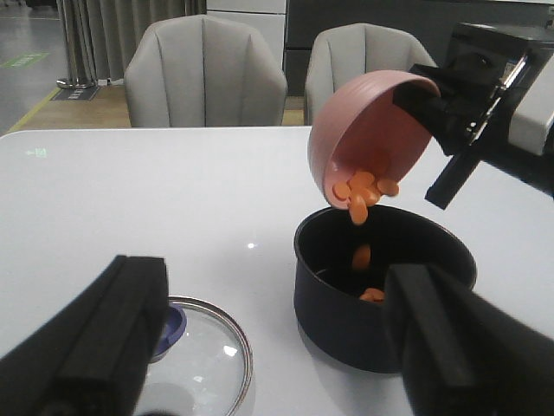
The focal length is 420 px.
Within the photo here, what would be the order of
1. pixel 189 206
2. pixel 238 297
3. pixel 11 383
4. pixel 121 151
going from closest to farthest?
pixel 11 383, pixel 238 297, pixel 189 206, pixel 121 151

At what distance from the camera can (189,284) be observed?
1.576ft

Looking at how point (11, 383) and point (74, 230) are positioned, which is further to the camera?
point (74, 230)

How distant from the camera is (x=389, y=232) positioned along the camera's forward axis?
471 millimetres

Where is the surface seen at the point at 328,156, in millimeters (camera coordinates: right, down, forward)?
(38, -24, 320)

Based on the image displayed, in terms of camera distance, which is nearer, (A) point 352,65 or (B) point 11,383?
(B) point 11,383

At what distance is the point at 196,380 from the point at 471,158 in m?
0.30

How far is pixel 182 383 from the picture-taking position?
14.60 inches

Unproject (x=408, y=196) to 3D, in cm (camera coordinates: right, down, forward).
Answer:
(21.4, 1.2, 69.9)

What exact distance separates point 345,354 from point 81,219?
40.0 centimetres

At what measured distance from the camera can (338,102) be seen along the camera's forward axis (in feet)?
1.07

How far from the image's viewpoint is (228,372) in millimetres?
383

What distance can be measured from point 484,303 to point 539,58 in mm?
331

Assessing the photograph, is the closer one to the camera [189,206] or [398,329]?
[398,329]

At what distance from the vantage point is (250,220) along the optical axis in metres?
0.60

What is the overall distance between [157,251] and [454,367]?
495 millimetres

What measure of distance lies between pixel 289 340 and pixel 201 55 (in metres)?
1.09

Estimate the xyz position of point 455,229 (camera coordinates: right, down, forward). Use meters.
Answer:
(0.257, 0.058, 0.618)

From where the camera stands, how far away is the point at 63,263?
0.50m

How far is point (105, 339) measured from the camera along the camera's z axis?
2.91 inches

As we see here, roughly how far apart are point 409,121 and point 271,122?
94.1 centimetres

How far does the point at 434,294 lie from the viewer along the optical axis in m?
0.09

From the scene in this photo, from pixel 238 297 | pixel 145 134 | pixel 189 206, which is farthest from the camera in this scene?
pixel 145 134
